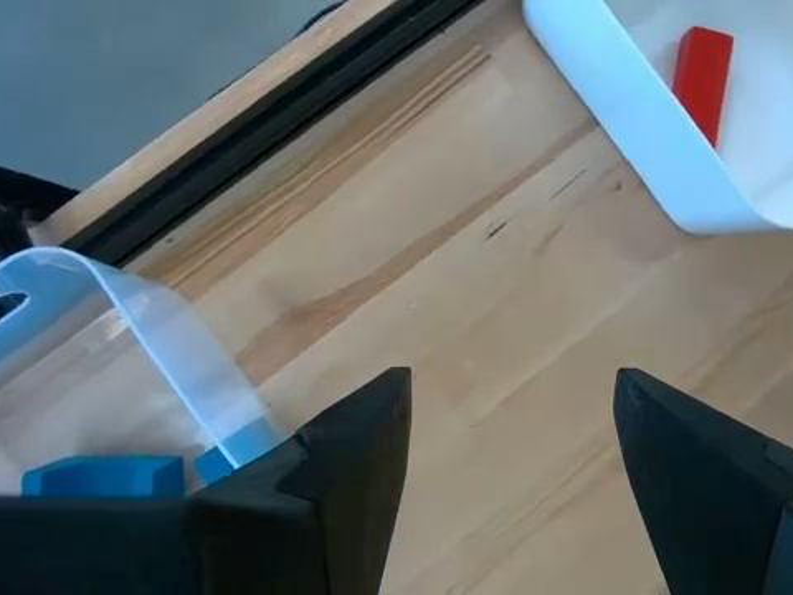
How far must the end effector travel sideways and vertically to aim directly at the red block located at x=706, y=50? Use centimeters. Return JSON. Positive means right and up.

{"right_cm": 11.7, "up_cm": 8.6}

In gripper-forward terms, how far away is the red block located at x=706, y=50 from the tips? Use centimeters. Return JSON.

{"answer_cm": 22.4}

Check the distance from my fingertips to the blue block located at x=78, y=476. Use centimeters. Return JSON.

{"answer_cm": 26.2}

